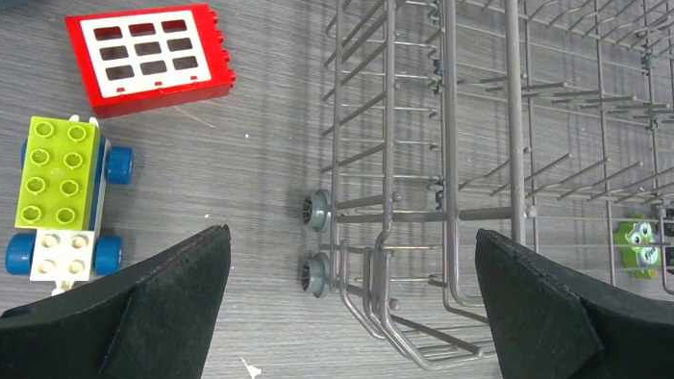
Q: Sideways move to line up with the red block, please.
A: Left: 14.6 cm.
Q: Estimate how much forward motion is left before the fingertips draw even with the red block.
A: 17.9 cm.
